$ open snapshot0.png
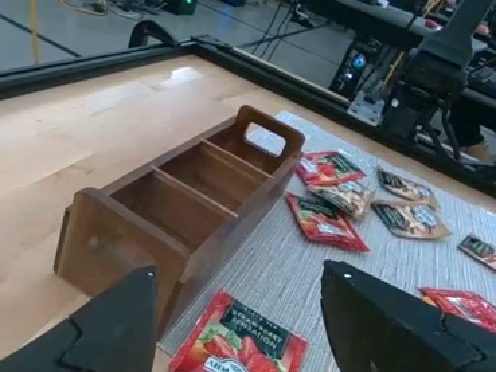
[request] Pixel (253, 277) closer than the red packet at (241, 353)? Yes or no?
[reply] No.
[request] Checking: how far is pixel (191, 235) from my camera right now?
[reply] 29.9 centimeters.
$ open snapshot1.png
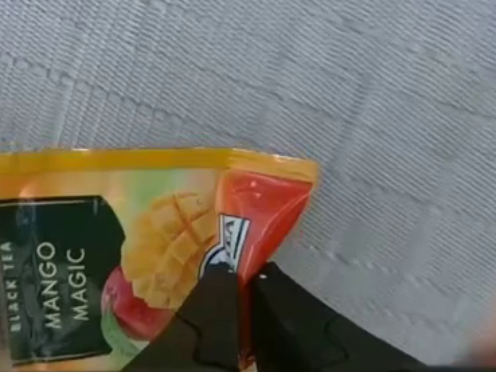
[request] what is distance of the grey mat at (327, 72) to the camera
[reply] 11.2 centimeters.
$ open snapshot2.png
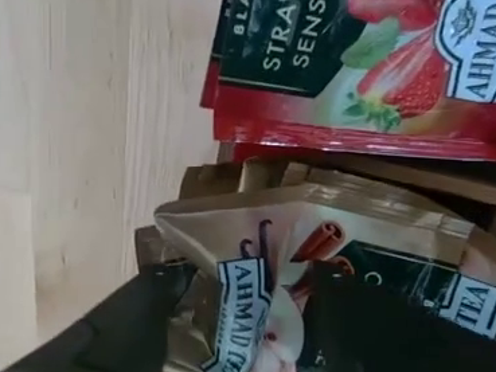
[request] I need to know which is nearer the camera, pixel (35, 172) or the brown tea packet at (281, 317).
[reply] The brown tea packet at (281, 317).
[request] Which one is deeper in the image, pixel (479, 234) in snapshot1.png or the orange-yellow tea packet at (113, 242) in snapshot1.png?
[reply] Pixel (479, 234) in snapshot1.png.
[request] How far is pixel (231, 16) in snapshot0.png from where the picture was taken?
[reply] 443.0 centimeters.
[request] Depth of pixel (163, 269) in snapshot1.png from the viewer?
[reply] 10.2 centimeters.
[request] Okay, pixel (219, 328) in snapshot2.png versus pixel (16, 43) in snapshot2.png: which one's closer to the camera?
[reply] Pixel (219, 328) in snapshot2.png.
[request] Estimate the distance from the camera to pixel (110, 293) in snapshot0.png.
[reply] 8.3 centimeters.
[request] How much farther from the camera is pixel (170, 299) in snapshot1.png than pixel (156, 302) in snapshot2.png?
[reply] 2.1 centimeters.
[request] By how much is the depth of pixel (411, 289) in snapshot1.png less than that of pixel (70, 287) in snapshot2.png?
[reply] 7.7 centimeters.
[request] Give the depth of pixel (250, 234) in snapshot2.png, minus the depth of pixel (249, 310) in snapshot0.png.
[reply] -18.5 centimeters.
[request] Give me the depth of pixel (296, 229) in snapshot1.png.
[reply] 11.7 centimeters.
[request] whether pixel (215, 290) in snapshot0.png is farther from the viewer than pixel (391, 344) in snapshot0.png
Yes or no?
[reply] Yes.
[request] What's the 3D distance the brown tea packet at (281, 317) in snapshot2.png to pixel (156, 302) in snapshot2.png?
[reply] 3.3 centimeters.
